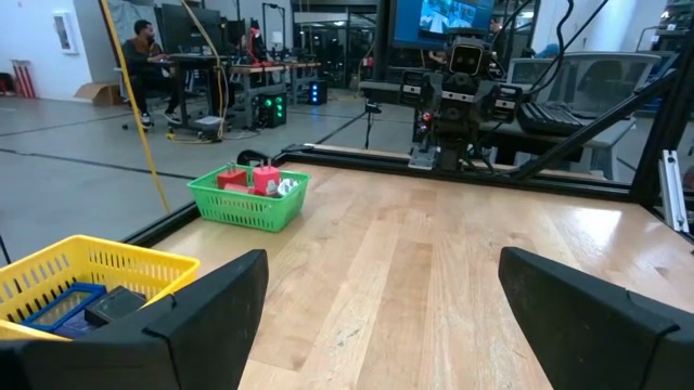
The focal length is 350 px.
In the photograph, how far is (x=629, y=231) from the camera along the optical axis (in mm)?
548

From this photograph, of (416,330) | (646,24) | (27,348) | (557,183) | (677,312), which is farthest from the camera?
(646,24)

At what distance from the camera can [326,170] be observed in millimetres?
775

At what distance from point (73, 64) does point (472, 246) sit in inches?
264.80

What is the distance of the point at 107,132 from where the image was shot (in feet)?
14.20

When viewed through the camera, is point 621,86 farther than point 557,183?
Yes

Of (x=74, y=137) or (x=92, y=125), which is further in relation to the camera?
(x=92, y=125)

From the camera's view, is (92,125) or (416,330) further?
(92,125)

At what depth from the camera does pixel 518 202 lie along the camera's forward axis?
646 mm

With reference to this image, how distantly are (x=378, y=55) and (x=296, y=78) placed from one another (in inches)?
170.11

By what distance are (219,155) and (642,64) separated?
345.1 cm

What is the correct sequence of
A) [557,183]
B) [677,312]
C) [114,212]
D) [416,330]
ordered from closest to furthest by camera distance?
[677,312], [416,330], [557,183], [114,212]

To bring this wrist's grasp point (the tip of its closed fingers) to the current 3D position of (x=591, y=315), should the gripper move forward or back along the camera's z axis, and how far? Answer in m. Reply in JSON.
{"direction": "back", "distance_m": 0.039}

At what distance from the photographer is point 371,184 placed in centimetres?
70.5

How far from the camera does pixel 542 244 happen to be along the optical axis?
500mm

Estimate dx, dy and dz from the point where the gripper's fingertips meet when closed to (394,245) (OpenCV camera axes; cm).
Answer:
(5.1, 4.5, 37.6)

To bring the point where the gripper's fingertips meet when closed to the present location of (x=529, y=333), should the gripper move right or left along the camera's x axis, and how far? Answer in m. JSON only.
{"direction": "right", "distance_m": 0.037}

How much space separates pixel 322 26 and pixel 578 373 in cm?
554.2

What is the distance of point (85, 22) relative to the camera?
506.0 cm

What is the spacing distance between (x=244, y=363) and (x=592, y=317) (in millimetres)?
81

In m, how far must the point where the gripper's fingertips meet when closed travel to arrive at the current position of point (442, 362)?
0.24

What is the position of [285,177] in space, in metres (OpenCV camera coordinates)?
(-0.105, -0.035, 0.575)

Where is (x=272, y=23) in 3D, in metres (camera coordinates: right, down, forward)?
(-1.082, -2.460, 4.898)

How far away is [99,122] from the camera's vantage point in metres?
4.78

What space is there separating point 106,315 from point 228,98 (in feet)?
15.57

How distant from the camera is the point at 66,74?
5.26 meters

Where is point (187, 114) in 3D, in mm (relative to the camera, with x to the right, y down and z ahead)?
(-2076, -1077, 4459)
